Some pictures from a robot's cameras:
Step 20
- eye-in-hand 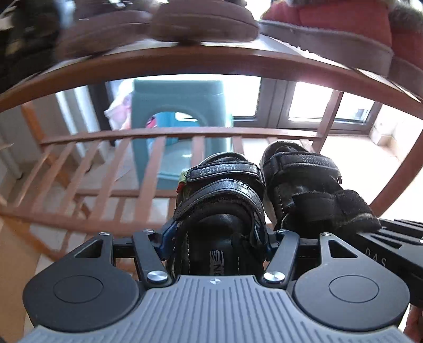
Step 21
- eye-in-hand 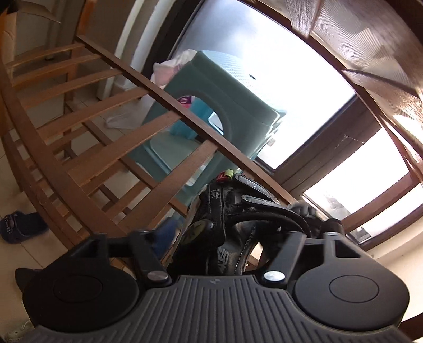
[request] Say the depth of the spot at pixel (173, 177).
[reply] approx. 9.0 inches
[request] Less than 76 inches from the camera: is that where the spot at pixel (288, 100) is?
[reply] yes
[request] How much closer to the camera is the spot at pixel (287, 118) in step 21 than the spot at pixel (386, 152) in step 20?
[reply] 12.1 inches
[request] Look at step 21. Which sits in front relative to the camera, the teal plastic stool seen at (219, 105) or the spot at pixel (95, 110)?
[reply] the spot at pixel (95, 110)
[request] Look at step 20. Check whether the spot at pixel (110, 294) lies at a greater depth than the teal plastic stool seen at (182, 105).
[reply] no
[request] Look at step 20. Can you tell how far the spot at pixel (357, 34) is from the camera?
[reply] approx. 3.5 inches
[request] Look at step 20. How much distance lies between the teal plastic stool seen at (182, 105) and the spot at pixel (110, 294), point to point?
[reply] approx. 21.5 inches
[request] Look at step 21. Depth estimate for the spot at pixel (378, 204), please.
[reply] approx. 9.8 inches
